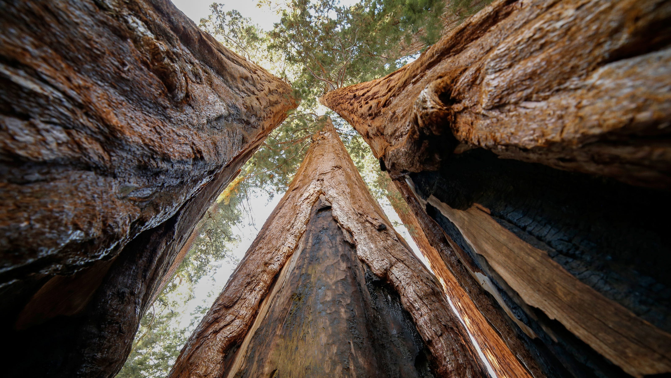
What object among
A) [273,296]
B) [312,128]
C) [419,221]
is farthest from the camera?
[312,128]

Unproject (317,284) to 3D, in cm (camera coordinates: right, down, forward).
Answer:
(-13, 71, 173)

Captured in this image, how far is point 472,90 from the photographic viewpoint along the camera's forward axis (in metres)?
1.14

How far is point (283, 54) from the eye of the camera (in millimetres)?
7535

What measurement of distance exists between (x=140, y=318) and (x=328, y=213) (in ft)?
6.25

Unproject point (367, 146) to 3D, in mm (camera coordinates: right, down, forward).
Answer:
(1204, -1594, 8750)

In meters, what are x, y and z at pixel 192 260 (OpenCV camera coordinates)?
(-6.93, 3.47, 11.18)

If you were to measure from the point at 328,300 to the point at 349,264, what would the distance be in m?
0.38

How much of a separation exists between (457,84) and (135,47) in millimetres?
1754

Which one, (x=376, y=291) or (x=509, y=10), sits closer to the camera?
(x=509, y=10)

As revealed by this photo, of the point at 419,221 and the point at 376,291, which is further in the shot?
the point at 419,221

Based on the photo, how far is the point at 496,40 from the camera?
3.71 ft

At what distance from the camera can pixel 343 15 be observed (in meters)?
5.99

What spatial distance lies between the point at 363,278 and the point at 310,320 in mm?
518

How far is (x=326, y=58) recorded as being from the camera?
6.48m

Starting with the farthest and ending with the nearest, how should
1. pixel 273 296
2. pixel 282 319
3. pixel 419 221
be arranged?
pixel 419 221 > pixel 273 296 > pixel 282 319

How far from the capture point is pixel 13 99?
27.9 inches

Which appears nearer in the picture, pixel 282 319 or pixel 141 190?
pixel 141 190

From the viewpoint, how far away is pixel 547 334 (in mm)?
1212

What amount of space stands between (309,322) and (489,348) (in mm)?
4640

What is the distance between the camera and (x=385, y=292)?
1.71 meters

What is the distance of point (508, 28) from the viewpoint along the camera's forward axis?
3.47 ft

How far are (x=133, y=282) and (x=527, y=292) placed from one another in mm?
2673
